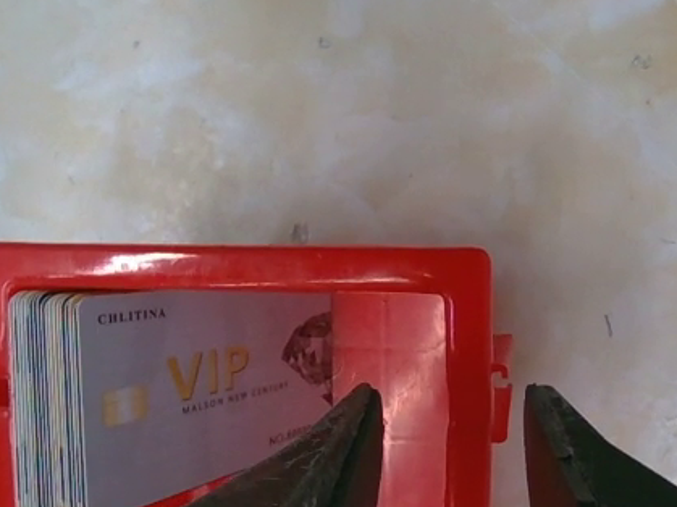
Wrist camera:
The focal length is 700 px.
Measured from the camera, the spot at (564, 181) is 8.5 in away.
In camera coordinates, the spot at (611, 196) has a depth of 8.3 in.
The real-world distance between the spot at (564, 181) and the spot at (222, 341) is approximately 4.5 in.
